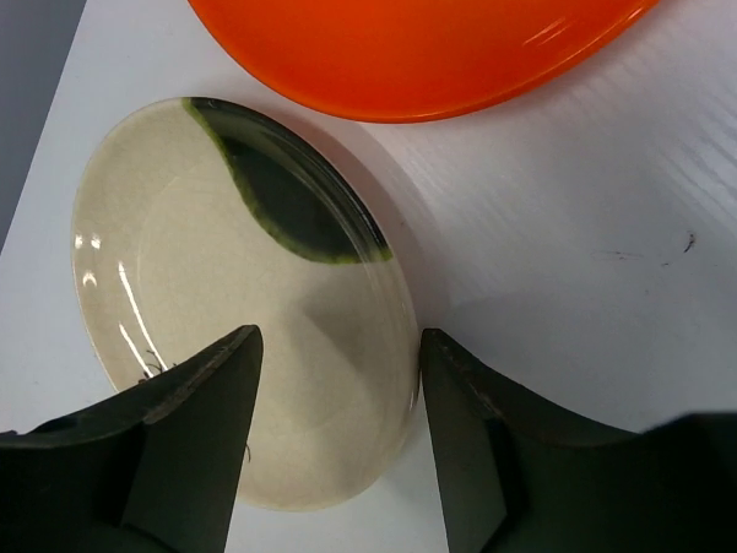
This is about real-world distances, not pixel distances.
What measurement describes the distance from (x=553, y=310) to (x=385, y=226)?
0.175 feet

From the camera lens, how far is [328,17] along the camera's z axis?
129mm

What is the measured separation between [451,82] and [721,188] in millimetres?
65

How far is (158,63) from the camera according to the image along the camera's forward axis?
16.6cm

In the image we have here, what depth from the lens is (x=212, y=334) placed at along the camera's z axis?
18.9 cm

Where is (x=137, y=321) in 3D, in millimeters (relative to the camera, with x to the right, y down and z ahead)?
(-99, 20, 203)

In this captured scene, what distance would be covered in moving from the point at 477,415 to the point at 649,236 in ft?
0.224

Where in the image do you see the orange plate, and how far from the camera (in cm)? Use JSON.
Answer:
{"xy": [426, 41], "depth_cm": 12.1}

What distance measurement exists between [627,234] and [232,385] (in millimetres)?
103

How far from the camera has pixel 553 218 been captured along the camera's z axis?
0.124m

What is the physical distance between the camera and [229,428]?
0.113m

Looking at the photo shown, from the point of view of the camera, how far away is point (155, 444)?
0.072 meters

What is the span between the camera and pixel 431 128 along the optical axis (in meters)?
0.132

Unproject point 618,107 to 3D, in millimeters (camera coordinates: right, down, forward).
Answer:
(58, -39, 111)

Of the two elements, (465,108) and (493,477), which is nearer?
(493,477)

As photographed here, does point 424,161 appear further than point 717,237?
Yes

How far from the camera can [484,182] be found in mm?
129

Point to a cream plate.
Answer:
(217, 335)

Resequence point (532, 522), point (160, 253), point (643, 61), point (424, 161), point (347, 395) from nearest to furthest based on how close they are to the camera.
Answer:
point (532, 522) < point (643, 61) < point (424, 161) < point (347, 395) < point (160, 253)
